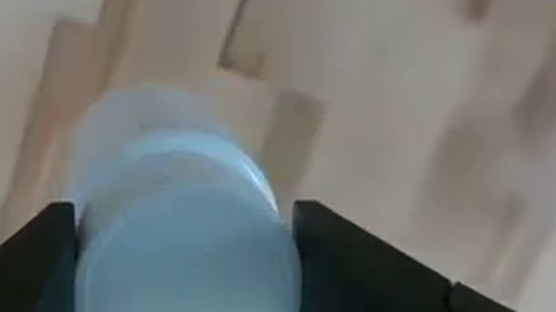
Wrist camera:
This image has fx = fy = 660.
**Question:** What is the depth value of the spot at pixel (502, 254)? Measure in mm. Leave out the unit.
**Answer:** 273

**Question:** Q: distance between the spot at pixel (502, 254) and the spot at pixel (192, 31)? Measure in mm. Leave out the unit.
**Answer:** 147

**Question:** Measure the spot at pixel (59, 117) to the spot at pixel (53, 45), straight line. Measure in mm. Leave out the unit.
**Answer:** 24

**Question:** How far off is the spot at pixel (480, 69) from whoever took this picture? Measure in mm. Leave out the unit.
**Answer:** 254

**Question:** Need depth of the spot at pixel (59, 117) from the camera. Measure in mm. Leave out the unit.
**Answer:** 211

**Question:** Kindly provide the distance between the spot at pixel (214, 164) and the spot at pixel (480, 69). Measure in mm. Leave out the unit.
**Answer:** 174

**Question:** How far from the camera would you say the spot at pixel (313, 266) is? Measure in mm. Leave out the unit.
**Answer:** 97

